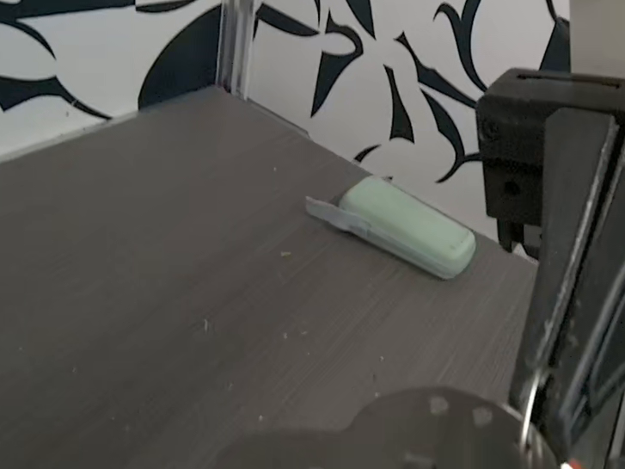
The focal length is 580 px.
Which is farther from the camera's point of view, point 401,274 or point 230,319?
point 401,274

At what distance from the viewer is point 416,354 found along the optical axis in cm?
61.7

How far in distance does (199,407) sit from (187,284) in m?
0.14

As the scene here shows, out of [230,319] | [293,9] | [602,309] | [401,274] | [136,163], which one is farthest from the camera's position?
[293,9]

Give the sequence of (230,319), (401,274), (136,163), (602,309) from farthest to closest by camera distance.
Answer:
(136,163) > (401,274) > (230,319) > (602,309)

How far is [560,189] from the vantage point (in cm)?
13.0

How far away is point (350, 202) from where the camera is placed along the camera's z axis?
73.7cm

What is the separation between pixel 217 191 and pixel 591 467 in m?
0.52

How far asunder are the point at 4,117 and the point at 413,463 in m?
0.80

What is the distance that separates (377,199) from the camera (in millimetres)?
737

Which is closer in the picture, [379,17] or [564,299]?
[564,299]

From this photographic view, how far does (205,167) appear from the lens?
82.0 centimetres

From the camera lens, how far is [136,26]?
0.86 meters

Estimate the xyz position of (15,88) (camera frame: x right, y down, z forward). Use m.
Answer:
(-0.313, -0.161, 0.789)

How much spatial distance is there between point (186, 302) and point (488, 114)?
1.698 ft

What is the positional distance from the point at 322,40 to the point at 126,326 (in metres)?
0.48

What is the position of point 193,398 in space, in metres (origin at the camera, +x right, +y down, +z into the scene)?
(-0.088, 0.126, 0.567)

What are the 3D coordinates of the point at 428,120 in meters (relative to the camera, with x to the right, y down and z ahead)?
(0.170, -0.158, 0.842)

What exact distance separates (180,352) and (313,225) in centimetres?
21.9

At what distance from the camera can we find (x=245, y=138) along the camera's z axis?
0.89 m

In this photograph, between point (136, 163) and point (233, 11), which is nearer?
point (136, 163)

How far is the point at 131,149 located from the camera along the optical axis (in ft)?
2.73

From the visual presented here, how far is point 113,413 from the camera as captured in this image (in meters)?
0.55
